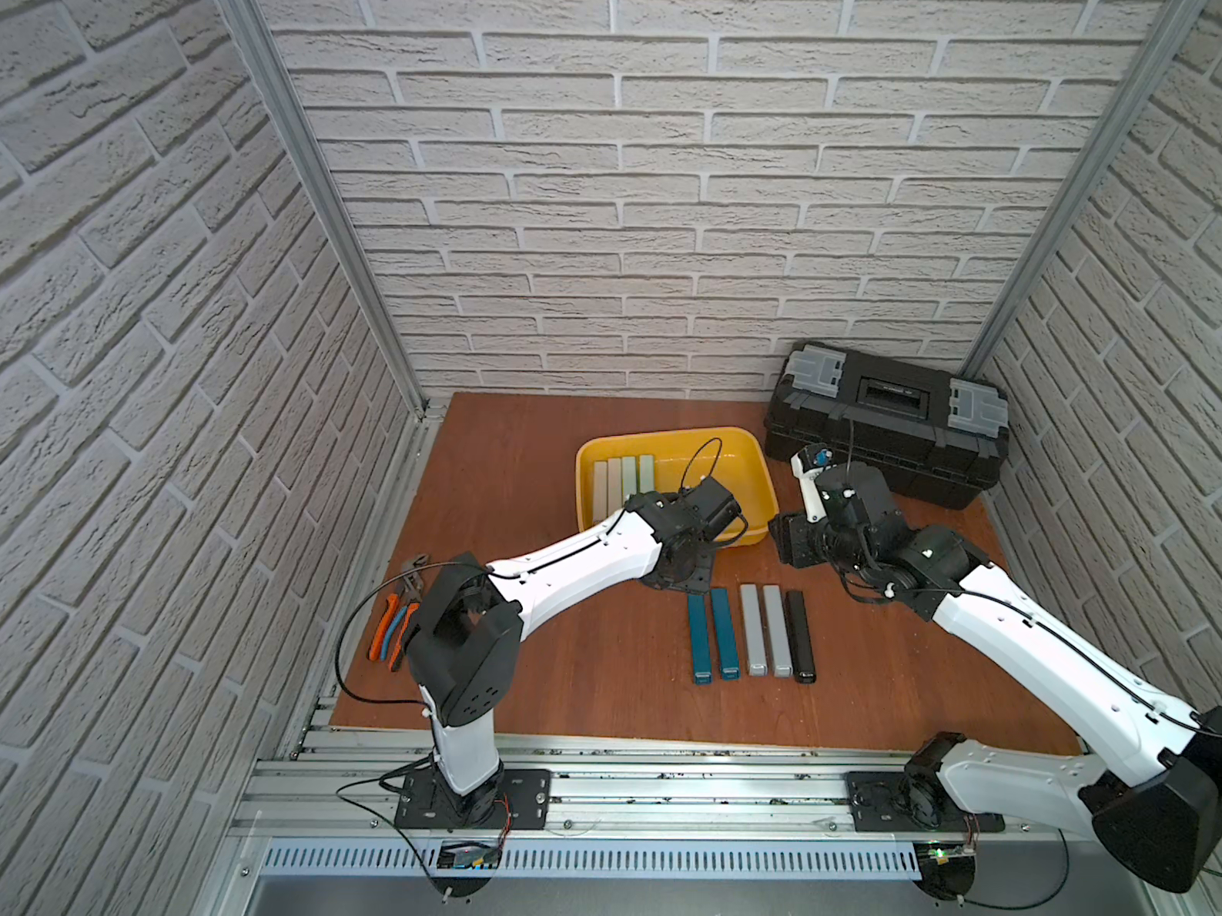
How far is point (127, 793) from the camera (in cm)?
58.7
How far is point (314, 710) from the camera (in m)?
0.853
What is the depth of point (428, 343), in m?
1.153
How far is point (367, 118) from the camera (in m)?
0.827
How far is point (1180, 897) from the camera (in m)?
0.703
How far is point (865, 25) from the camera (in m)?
0.732
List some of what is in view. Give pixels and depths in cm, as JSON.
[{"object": "white vent grille", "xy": [872, 860], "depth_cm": 71.9}, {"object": "orange handled pliers", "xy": [393, 601], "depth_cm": 92.1}, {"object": "aluminium front mounting rail", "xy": [786, 791], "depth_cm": 77.1}, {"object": "black bar", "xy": [804, 666], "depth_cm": 85.8}]
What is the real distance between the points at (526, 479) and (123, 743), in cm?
65.7
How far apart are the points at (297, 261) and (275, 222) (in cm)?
6.4
